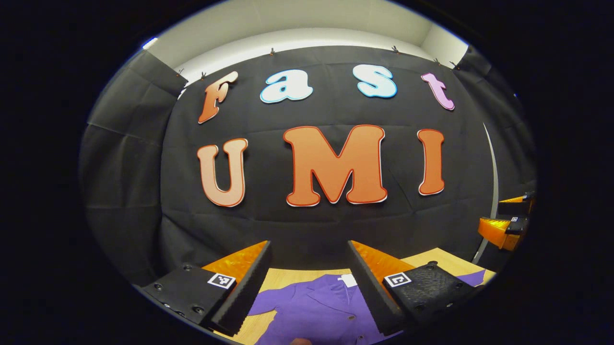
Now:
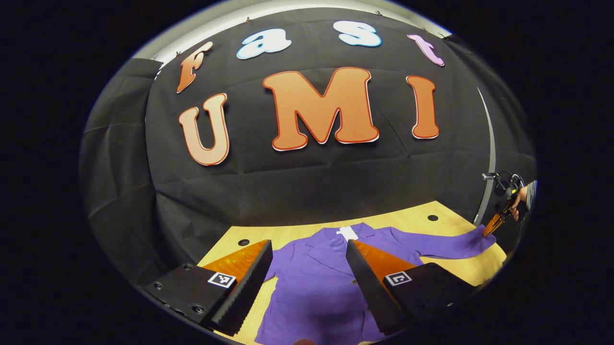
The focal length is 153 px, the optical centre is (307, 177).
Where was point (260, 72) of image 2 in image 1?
[281, 121]
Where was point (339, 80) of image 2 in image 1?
[355, 139]
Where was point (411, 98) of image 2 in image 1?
[420, 155]
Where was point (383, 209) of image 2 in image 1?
hidden
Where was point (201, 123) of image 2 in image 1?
[219, 164]
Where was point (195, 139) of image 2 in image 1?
[211, 178]
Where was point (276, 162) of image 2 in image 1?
[288, 215]
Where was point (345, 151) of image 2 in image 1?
[354, 210]
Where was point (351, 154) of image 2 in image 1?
[360, 213]
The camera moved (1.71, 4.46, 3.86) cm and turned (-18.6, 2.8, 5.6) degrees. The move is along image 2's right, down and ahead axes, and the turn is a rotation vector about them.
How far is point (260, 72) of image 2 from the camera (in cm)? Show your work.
Same point in image 1: (281, 121)
Lens distortion: too large to triangulate
Depth by eye ≈ 40.4 cm
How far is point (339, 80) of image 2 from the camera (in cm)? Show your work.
Same point in image 1: (355, 139)
Lens distortion: too large to triangulate
Depth by eye ≈ 40.1 cm
